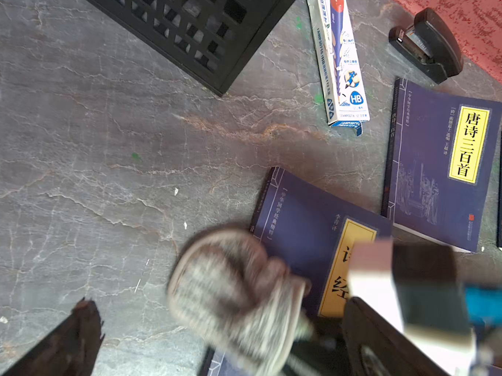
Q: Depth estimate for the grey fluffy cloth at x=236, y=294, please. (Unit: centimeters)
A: 18.8 cm from the camera.
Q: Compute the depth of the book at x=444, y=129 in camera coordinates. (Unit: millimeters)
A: Looks like 326 mm.
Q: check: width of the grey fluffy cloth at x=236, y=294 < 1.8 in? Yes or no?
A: no
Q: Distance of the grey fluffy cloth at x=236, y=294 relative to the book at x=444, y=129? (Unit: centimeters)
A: My estimate is 34.3 cm.
